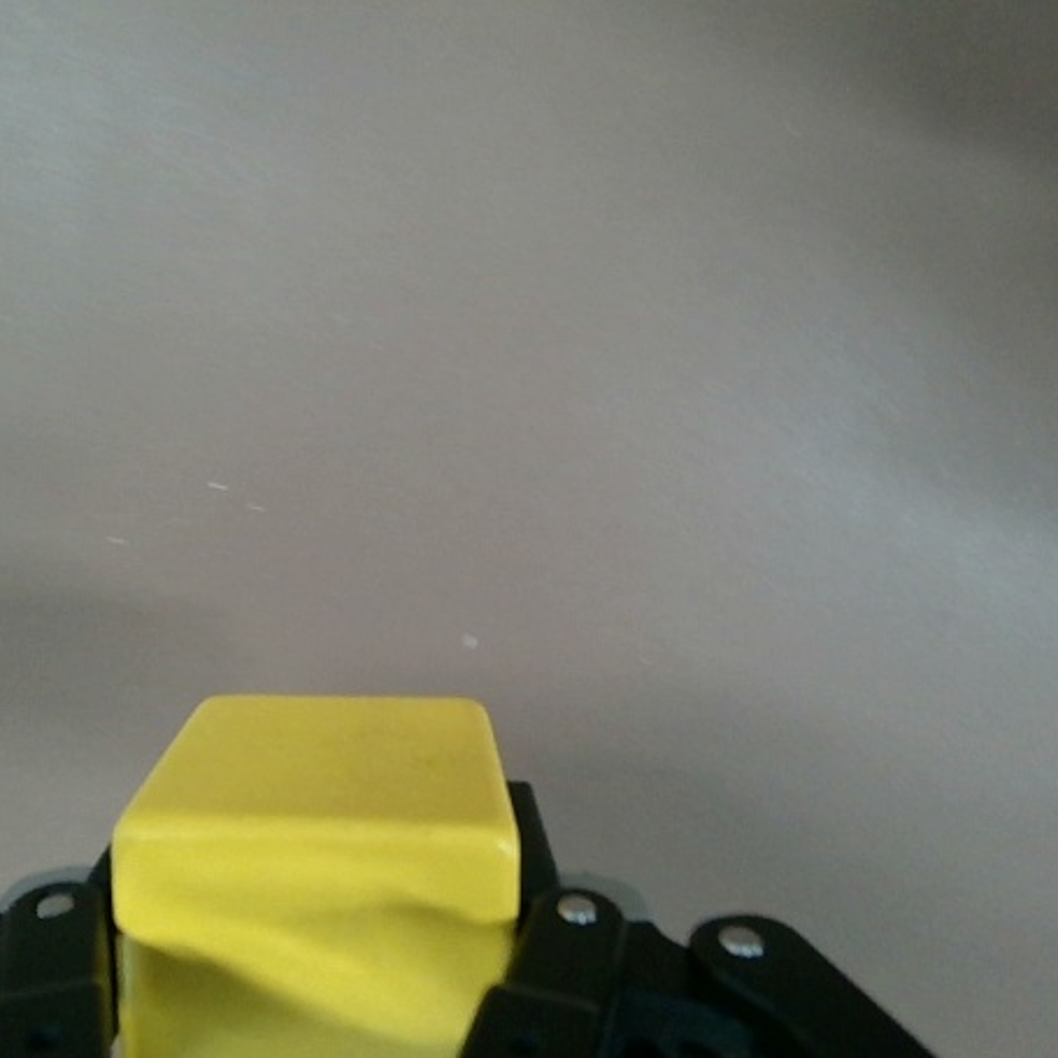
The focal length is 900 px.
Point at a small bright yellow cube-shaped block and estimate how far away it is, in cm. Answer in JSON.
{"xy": [315, 854], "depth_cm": 10.8}
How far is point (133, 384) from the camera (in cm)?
26.8
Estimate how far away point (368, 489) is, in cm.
27.2
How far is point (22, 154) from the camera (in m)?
0.261
